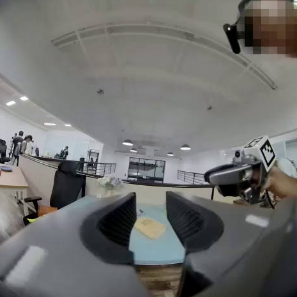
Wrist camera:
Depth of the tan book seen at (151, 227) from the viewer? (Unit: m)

0.59

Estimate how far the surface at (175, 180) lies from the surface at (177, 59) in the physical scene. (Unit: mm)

6866

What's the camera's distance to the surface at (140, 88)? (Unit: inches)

98

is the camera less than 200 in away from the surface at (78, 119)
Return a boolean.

true

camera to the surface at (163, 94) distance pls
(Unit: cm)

260

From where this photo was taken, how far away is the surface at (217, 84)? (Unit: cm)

189

